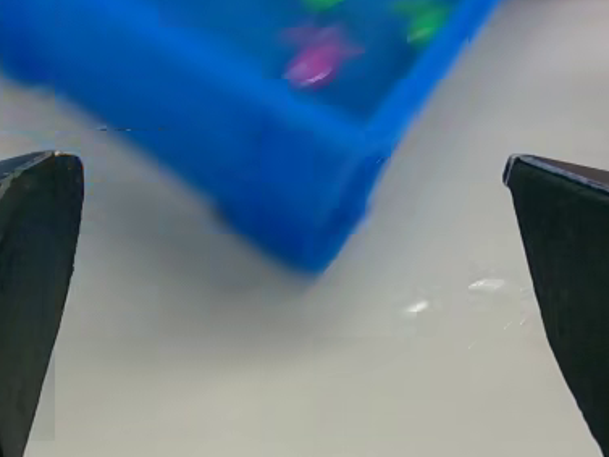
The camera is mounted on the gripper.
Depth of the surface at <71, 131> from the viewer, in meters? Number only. 0.234
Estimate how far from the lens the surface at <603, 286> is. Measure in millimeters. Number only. 77
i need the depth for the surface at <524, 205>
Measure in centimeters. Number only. 9.7
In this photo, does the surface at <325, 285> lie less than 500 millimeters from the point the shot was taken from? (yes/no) Yes.
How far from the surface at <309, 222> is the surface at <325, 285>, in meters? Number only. 0.029
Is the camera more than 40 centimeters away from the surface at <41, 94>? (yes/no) No.
